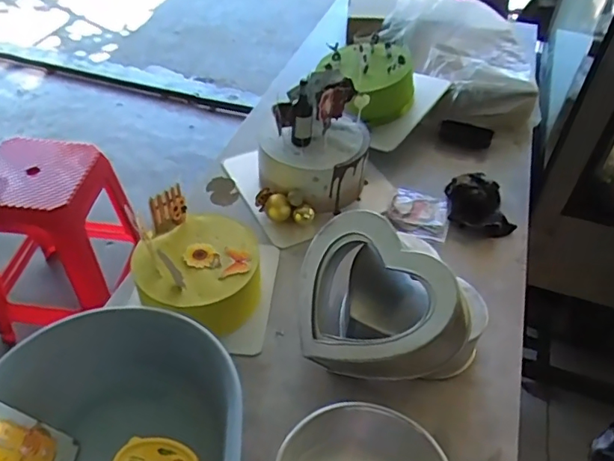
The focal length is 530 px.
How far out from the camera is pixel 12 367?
0.596 metres

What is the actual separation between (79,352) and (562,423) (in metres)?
1.284

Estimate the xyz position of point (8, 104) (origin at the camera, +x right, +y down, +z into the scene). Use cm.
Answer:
(-131.0, -55.3, 232.7)

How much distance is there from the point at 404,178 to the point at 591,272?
0.443 meters

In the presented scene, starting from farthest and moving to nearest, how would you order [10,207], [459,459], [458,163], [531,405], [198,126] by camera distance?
[198,126] → [531,405] → [10,207] → [458,163] → [459,459]

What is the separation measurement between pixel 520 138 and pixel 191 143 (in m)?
1.414

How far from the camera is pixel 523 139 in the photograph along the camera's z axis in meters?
1.121

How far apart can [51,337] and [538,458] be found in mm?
1286

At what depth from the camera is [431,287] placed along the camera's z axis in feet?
2.039

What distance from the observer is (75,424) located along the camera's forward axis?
623 millimetres

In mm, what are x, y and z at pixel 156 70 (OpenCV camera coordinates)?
(-761, -809, 2687)

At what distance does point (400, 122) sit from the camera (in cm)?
103.8

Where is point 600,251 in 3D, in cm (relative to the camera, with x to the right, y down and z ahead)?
(57.8, 4.0, 104.6)

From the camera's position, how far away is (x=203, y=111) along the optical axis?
93.00 inches

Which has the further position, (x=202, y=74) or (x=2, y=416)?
(x=202, y=74)

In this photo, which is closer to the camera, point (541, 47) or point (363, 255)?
point (363, 255)

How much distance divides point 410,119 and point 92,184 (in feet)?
2.728

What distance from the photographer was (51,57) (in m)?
2.547

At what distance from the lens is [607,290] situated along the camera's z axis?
3.661ft

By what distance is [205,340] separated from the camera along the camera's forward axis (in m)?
0.631

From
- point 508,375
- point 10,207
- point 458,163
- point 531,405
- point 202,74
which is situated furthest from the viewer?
point 202,74

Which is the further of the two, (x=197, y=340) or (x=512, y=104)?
(x=512, y=104)

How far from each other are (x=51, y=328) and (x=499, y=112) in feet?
3.029
